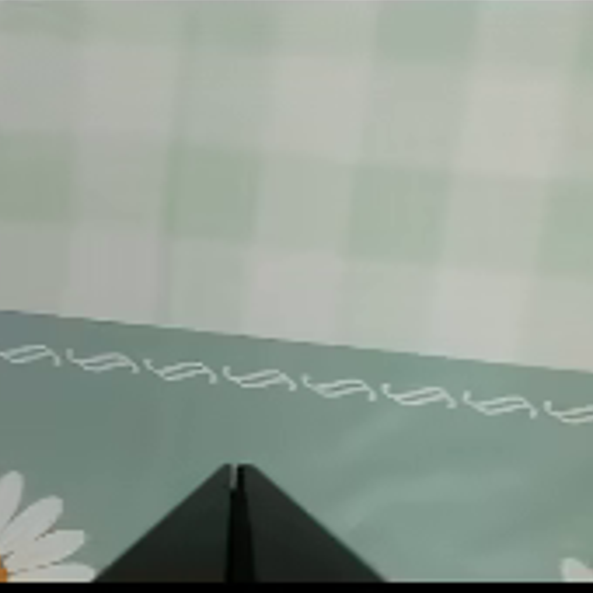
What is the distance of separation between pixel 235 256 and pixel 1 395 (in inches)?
5.15

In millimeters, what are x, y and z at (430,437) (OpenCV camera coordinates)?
(62, 66, 375)

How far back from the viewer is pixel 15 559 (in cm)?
38.1

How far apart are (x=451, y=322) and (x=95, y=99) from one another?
0.188 meters

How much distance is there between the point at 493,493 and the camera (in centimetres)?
37.9

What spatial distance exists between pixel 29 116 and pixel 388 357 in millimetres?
195

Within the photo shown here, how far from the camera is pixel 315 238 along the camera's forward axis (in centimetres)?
36.1

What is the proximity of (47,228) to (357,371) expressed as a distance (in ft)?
0.515

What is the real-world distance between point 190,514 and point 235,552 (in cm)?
2.3

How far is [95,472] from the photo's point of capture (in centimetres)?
37.6

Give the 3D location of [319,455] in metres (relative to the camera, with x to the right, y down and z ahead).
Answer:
(0.011, 0.075, 0.376)

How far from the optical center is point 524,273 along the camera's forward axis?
0.363 m

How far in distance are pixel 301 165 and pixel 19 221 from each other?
0.131 metres

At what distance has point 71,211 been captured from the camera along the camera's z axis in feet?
1.179

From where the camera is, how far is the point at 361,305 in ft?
1.199

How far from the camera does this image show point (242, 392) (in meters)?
0.371

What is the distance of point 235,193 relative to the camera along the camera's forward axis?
35.8 centimetres

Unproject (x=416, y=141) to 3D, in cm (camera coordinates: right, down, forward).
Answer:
(5.2, -6.7, 35.5)
